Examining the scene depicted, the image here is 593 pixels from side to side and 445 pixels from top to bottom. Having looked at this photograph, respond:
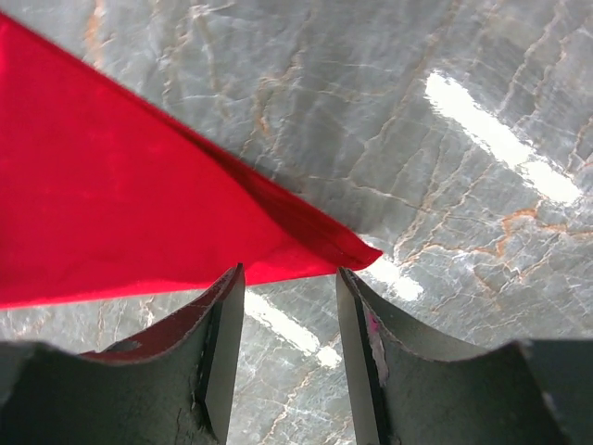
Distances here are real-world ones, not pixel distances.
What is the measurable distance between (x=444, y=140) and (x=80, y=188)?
0.188 metres

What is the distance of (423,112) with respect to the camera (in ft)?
0.482

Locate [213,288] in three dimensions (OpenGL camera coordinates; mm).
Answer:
(-26, -21, -116)

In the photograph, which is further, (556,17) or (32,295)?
(32,295)

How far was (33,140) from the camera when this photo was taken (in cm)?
19.3

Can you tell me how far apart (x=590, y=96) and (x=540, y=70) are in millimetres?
21

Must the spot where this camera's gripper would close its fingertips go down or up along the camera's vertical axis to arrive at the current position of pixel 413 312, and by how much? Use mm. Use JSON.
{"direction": "down", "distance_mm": 25}

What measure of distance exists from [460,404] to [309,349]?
174mm

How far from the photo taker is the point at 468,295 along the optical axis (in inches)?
6.91

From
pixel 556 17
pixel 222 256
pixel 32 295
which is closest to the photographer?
pixel 556 17

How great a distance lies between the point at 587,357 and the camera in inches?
1.29

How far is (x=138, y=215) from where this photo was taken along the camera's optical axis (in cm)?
19.6

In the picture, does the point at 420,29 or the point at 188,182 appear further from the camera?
the point at 188,182

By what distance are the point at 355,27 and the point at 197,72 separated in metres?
0.071

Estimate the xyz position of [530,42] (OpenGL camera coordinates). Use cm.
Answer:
(8.5, 6.6, -13.0)

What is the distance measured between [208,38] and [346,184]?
8.7 cm

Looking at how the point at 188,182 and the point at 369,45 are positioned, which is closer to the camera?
the point at 369,45

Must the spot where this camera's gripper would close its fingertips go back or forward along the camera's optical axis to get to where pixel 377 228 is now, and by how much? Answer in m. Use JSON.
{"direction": "forward", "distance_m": 0.023}

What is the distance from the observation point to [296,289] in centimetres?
19.7

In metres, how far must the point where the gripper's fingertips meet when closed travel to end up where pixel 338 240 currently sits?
0.040

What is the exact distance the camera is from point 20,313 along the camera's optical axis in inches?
10.20

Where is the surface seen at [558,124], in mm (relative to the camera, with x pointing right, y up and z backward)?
(102, 38, -138)

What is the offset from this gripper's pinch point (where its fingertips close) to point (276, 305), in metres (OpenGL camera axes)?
(-0.008, -0.025, -0.055)

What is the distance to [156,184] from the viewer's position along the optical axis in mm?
187

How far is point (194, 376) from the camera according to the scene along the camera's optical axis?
72 mm

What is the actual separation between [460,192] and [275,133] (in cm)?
8.6

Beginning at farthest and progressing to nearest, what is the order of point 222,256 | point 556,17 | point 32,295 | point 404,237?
point 32,295, point 222,256, point 404,237, point 556,17
